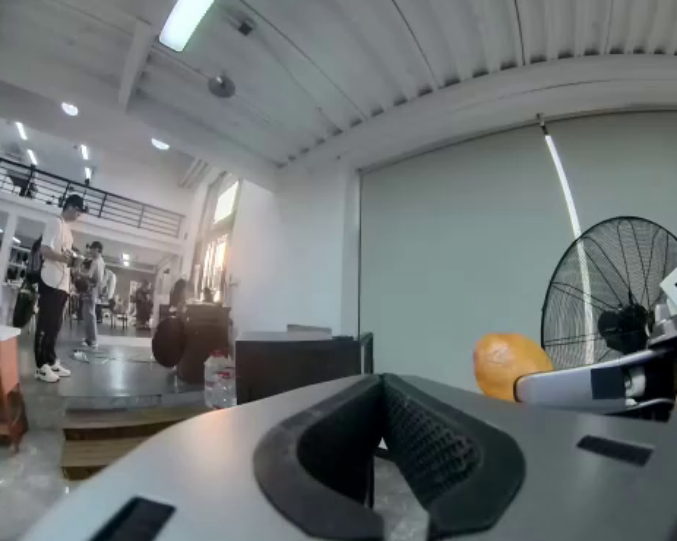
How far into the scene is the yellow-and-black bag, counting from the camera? I don't see a yellow-and-black bag.
Locate the food and estimate the distance from the camera (meters). (511, 364), 0.14 m
If you measured straight from point (445, 176) to point (290, 241) with a ruler, what would you get? The vector from point (445, 176) to point (290, 241) has a length of 1.86 m.
